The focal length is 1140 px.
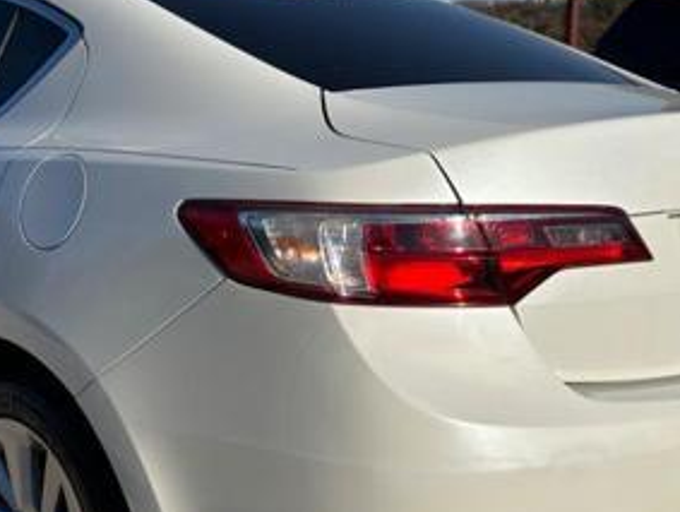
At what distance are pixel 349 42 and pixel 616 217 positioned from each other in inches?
31.4

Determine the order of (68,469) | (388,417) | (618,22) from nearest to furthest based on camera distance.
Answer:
1. (388,417)
2. (68,469)
3. (618,22)

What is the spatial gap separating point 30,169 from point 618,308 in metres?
1.15

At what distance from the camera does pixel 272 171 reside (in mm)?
1863

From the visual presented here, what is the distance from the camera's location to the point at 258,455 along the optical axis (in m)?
1.82

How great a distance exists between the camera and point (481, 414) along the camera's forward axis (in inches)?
69.8

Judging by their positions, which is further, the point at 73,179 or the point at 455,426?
the point at 73,179

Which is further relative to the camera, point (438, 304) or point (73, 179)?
point (73, 179)

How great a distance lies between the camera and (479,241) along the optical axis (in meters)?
1.81

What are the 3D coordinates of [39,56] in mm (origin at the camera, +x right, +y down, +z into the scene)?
(-663, -440, 2476)

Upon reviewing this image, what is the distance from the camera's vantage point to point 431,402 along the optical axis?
175 centimetres

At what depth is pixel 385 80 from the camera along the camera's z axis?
7.35ft

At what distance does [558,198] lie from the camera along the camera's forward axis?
1887 millimetres

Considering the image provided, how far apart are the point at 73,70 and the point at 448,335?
3.47ft

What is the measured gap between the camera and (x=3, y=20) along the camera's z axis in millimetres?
2622

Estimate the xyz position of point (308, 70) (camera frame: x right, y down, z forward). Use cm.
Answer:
(-6, -36, 221)

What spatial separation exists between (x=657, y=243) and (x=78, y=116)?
1127mm

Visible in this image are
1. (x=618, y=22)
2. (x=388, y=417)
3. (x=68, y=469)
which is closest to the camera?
(x=388, y=417)

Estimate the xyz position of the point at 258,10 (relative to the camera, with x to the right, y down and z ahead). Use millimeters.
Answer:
(-186, -552, 2574)

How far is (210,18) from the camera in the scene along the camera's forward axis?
2.43 meters

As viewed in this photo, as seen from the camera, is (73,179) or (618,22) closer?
(73,179)

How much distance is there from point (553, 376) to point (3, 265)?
42.0 inches

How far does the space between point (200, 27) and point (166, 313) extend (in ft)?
2.39
